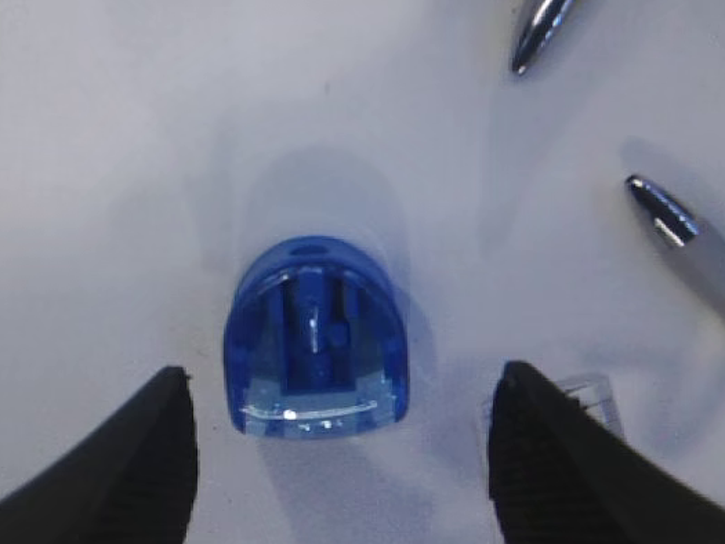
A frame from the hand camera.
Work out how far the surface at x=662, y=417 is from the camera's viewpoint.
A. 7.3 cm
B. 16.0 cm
B. 16.0 cm
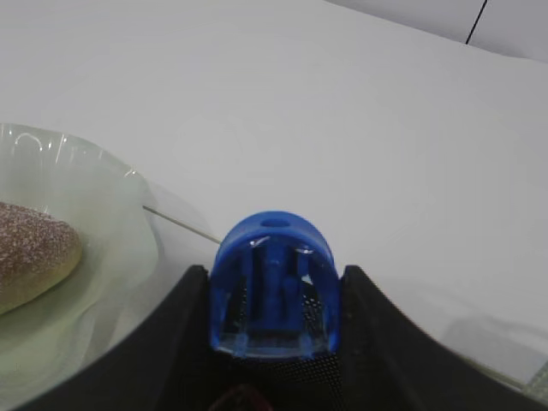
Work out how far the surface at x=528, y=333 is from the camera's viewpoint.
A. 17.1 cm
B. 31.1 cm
B. 31.1 cm
